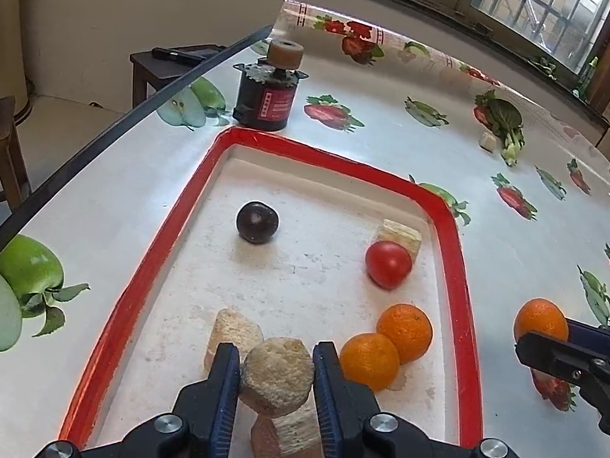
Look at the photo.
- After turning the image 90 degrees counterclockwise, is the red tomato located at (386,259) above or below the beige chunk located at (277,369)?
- above
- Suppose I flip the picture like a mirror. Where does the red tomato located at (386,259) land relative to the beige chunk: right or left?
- left
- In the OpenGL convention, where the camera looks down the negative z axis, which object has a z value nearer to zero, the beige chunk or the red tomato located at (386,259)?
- the beige chunk
